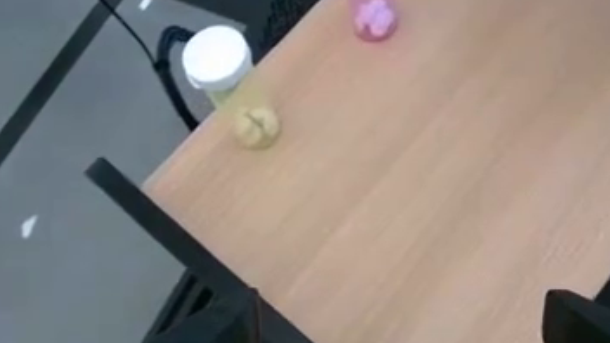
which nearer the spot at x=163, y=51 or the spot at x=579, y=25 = spot at x=579, y=25
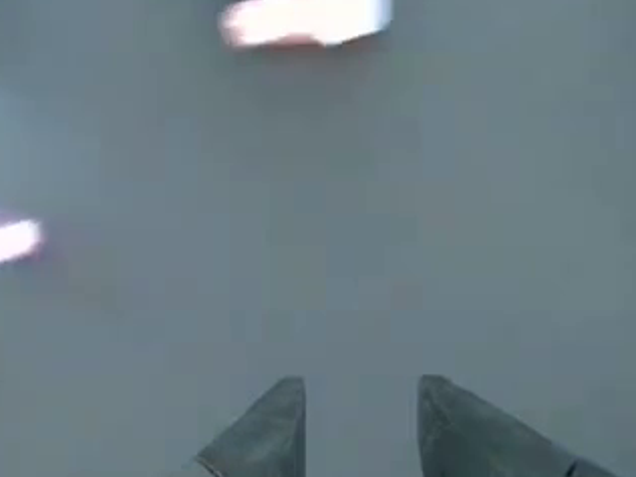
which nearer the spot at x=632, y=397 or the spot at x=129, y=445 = spot at x=632, y=397
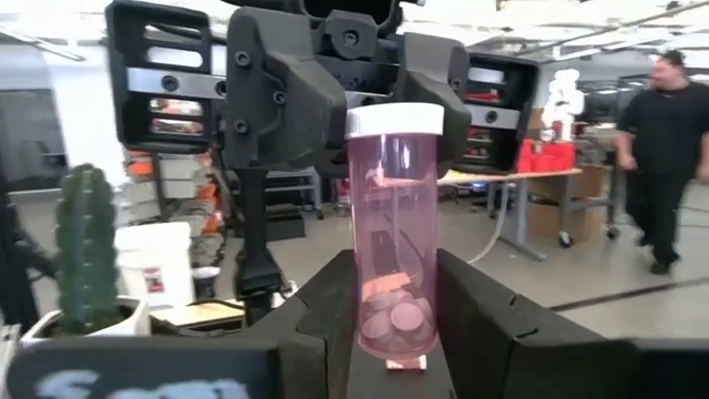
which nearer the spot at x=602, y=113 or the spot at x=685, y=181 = spot at x=685, y=181
